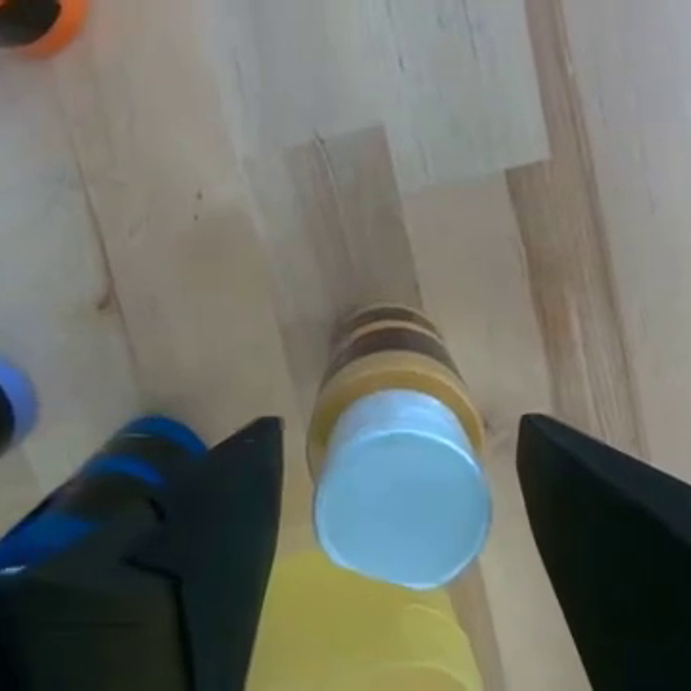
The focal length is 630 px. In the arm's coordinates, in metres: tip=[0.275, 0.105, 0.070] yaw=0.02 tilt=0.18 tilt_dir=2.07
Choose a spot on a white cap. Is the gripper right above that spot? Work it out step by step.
White cap: at (398, 501)
Going straight down, the gripper lands at: (416, 447)
Offset right in the image ≈ -0.003 m
Offset up in the image ≈ 0.000 m
Image right, in the arm's axes = (cos(yaw), sin(yaw)) = (cos(0.02), sin(0.02)) = (1.000, 0.020)
Image up, in the arm's axes = (-sin(yaw), cos(yaw)) = (-0.020, 1.000)
Move = offset right * image right + offset up * image up = -0.003 * (1.000, 0.020) + 0.000 * (-0.020, 1.000) = (-0.003, 0.000) m
Target = tip + move = (0.275, 0.105) + (-0.003, 0.000) = (0.272, 0.105) m
Distance to move = sqrt((-0.003)^2 + 0.000^2) = 0.003 m
Lined up (within 0.02 m)? 0.003 < 0.02, so yes
